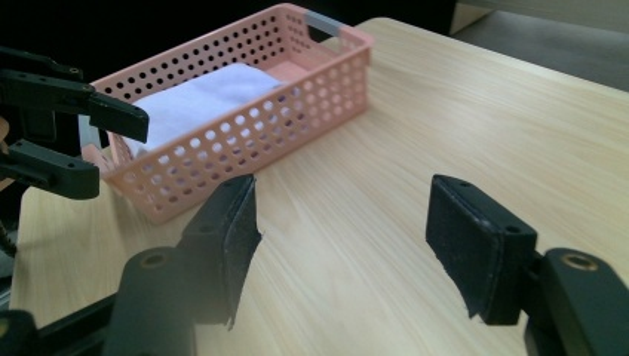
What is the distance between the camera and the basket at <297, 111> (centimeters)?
About 33.1cm

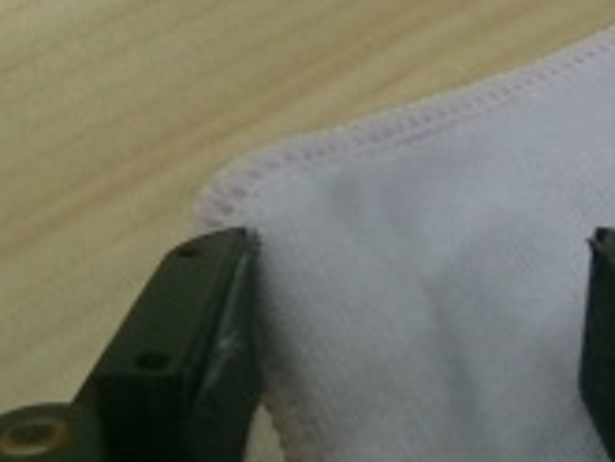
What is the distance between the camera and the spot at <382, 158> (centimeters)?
About 11.3cm

